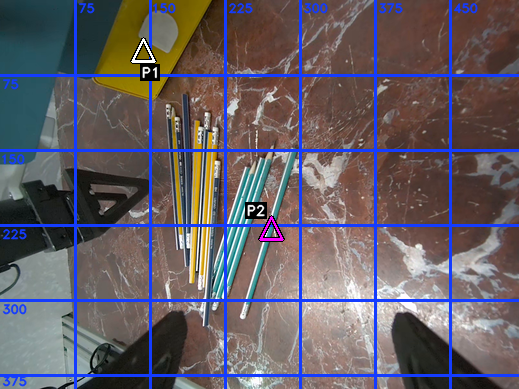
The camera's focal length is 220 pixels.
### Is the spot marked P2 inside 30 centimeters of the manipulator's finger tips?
Yes

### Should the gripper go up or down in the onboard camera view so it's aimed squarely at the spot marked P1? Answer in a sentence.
That's a move up.

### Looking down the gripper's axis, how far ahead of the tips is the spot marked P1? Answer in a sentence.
I'd say 23.6 centimeters.

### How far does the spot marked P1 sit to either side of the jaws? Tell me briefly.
About 17.2 centimeters to the left, I think.

